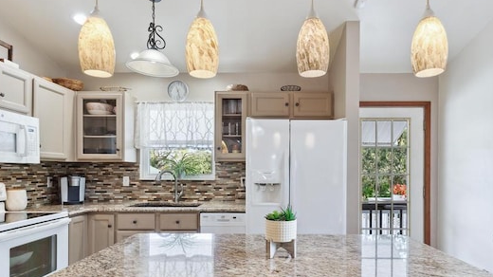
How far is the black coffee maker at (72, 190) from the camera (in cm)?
357.6
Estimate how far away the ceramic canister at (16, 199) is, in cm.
283.6
